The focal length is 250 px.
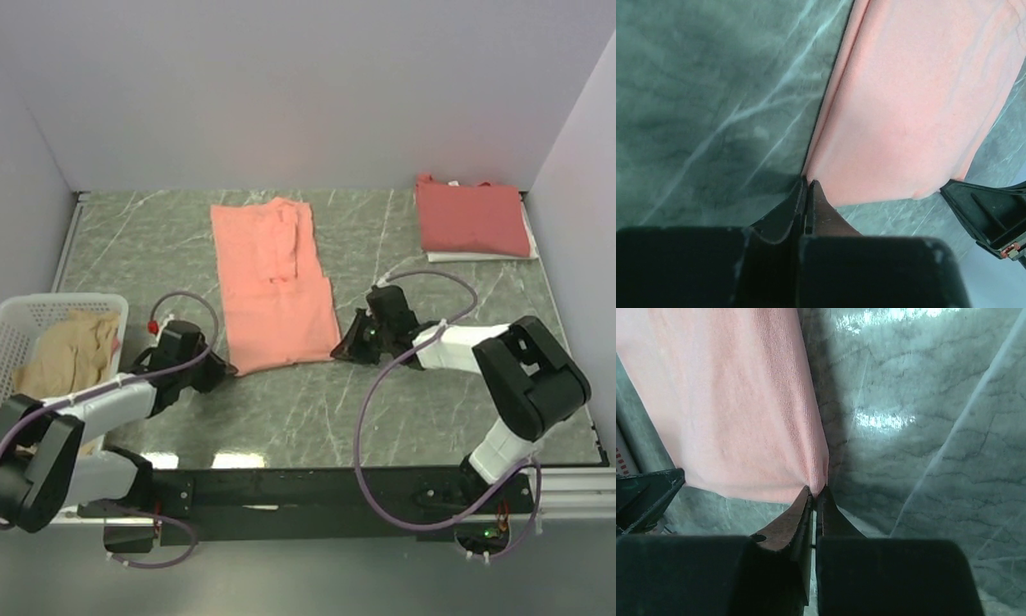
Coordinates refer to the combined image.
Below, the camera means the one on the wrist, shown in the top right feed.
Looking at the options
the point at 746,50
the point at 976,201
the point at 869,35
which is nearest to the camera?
the point at 746,50

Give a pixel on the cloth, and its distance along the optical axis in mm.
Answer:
[917, 97], 181 mm

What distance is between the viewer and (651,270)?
3.1cm

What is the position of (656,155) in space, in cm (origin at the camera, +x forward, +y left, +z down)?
(9.6, 6.3, 0.0)

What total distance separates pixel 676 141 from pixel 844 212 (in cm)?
13.4

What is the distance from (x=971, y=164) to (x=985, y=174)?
10.7cm

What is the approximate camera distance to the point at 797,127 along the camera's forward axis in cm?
13.4

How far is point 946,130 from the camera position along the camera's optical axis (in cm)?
23.3

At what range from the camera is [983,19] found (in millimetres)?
190

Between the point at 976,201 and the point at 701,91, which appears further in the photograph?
the point at 976,201

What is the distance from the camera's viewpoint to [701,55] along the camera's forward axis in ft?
0.301

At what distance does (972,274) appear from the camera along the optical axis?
2.258 feet

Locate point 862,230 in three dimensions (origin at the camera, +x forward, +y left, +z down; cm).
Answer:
(22.9, -3.9, 6.8)

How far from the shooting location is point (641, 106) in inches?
3.41

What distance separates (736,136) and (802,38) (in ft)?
0.177

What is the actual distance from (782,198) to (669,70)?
0.289ft

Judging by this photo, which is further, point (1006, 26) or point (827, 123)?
point (1006, 26)

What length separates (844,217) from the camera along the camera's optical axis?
0.655 ft
